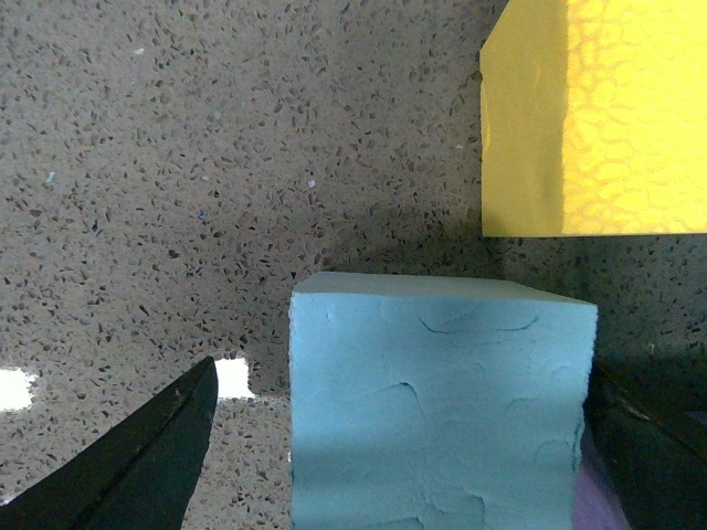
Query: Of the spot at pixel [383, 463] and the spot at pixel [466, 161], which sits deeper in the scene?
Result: The spot at pixel [466, 161]
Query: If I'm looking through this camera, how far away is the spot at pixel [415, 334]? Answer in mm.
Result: Roughly 83 mm
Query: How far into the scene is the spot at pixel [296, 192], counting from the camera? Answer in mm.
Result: Roughly 138 mm
